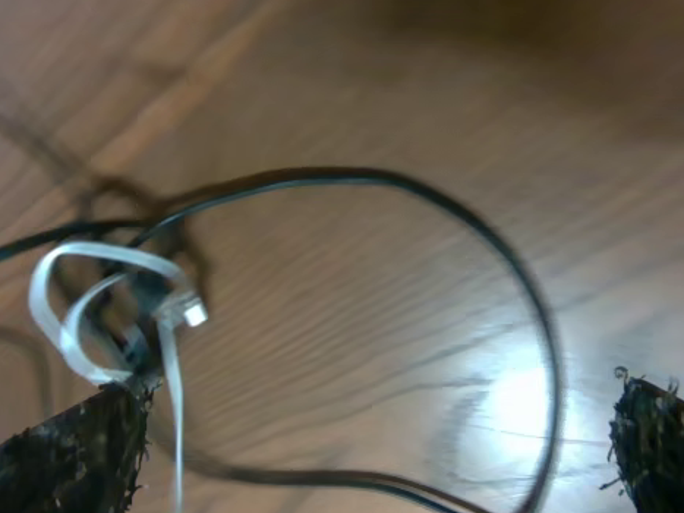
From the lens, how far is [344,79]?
0.199 meters

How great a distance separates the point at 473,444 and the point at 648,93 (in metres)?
0.159

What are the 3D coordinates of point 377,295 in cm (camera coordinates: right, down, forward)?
(1.6, 1.8, 21.6)

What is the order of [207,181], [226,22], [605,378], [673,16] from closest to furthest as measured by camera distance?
[673,16], [605,378], [226,22], [207,181]

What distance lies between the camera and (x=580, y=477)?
0.196 meters

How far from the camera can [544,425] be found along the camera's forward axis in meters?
0.197

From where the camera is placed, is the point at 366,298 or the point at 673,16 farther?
the point at 366,298

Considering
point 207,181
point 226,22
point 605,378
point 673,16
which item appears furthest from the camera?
point 207,181

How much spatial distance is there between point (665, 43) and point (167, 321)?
263 mm

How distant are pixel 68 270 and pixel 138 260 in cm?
6.3

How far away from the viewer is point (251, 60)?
215 millimetres

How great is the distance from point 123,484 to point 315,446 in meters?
0.172

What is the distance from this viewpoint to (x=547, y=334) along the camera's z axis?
0.188m

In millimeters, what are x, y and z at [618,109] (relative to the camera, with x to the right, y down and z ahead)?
(97, -52, 160)

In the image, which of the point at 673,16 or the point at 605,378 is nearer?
the point at 673,16

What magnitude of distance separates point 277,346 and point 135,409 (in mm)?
150

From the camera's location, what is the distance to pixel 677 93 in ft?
0.498

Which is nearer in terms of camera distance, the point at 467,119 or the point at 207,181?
the point at 467,119

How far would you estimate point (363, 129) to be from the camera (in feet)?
0.658

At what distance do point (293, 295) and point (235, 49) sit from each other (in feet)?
0.384

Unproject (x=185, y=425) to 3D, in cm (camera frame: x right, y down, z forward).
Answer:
(-9.3, 10.1, 28.9)

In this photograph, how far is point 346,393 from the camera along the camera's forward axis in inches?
9.28

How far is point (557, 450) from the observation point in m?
0.198
